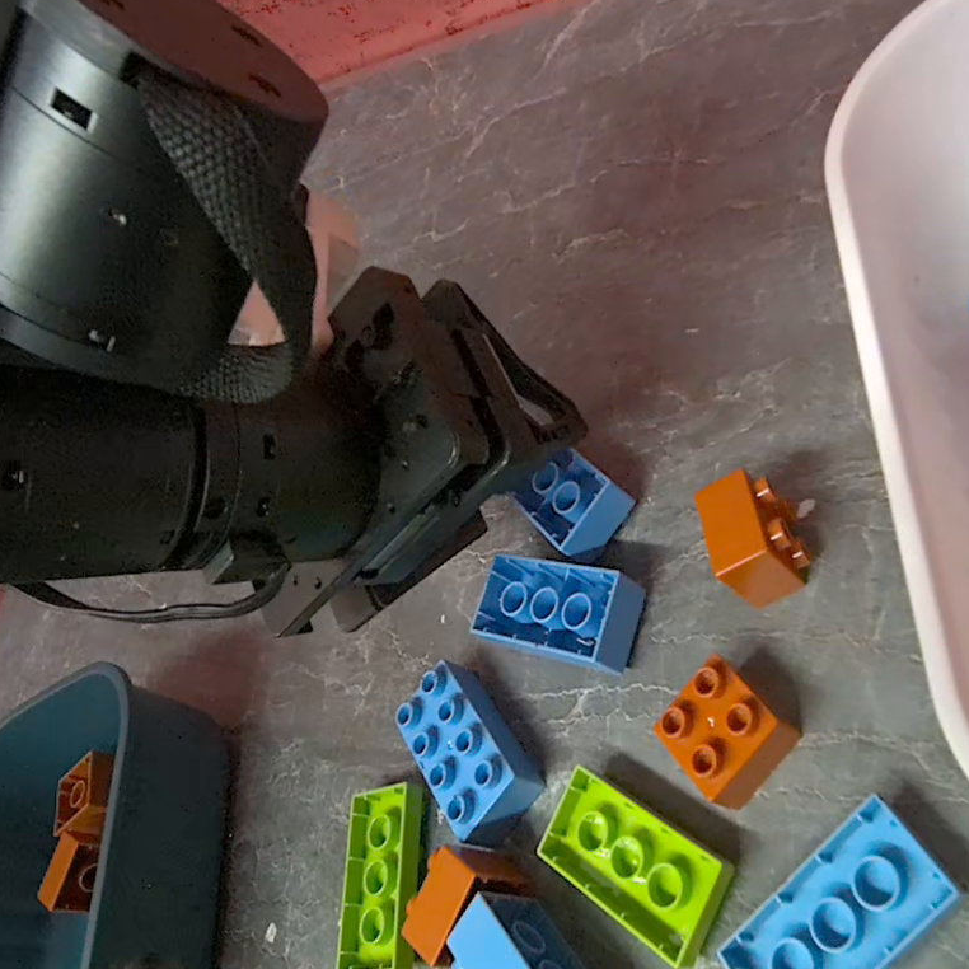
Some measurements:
Q: If fog creeps into the image from the bottom edge, which of the orange brick at pixel (747, 518) or the green brick at pixel (611, 846) is swallowed first?
A) the orange brick
B) the green brick
A: B
Q: Relative to the blue brick at pixel (865, 894), is steering to the right a move toward or away from it?
A) away from
B) toward
A: B
Q: Sweeping a vertical line from the image's left edge toward its right, would it reach the blue brick at pixel (865, 894) before the green brick at pixel (611, 846)?
A) no
B) yes
A: A
Q: Which side, right or left, should the arm veer to avoid clipping the orange brick at pixel (747, 518)?
A) left
B) right
A: A
